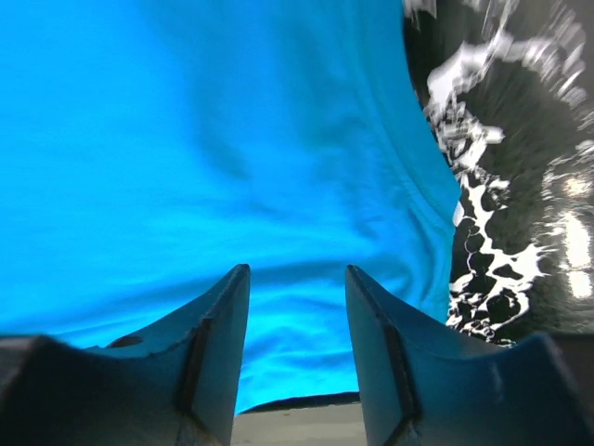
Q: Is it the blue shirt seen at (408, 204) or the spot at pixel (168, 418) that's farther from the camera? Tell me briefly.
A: The blue shirt seen at (408, 204) is the more distant one.
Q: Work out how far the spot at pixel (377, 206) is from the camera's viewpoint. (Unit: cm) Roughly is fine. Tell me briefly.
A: It's 18 cm away.
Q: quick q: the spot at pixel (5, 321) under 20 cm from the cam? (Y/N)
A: N
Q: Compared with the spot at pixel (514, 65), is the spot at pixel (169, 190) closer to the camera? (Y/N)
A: N
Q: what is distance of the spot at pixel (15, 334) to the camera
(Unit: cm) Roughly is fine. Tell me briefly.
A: Somewhere near 30 cm.
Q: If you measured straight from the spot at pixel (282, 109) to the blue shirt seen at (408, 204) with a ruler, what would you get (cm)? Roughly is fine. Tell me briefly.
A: I'd say 8 cm.
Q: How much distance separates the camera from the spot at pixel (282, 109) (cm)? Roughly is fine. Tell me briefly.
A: Its depth is about 15 cm.
